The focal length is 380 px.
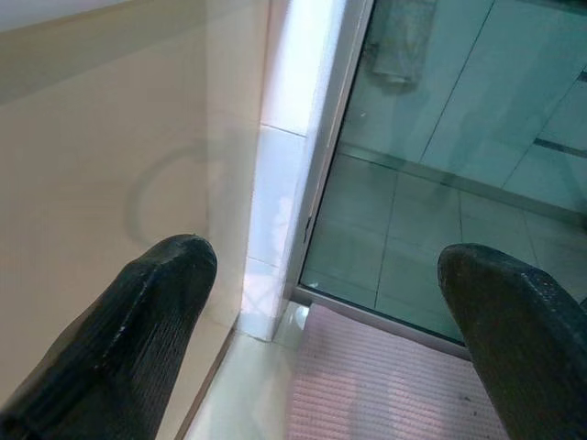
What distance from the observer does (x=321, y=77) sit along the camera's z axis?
473mm

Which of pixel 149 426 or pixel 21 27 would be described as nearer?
pixel 149 426

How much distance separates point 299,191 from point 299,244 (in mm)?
180

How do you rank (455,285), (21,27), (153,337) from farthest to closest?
1. (21,27)
2. (455,285)
3. (153,337)

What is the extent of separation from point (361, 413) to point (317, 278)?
32.6 centimetres

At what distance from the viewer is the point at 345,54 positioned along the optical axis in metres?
0.49

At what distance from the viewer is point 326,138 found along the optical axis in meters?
0.58

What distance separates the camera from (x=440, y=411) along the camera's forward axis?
2.697ft

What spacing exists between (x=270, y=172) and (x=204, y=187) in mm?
191

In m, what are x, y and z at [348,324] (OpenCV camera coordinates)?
(0.134, 0.274, 0.949)

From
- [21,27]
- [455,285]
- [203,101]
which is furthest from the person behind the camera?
[203,101]

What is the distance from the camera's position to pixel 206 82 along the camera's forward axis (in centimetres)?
31.8

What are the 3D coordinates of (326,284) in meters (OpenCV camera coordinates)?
(0.078, 0.172, 0.958)

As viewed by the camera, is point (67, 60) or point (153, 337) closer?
point (153, 337)

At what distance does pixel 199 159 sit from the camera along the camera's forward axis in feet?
1.19

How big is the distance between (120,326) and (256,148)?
18.95 inches

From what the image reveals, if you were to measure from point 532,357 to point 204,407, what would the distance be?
815 millimetres

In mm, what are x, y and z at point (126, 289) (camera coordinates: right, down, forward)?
(-31, 13, 67)

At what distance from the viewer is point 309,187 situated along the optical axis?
616 mm

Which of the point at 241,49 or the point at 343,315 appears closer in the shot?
the point at 241,49

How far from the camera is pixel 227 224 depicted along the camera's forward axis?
0.53m

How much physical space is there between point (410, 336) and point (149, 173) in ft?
2.74

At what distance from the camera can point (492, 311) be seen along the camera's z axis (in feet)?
0.25
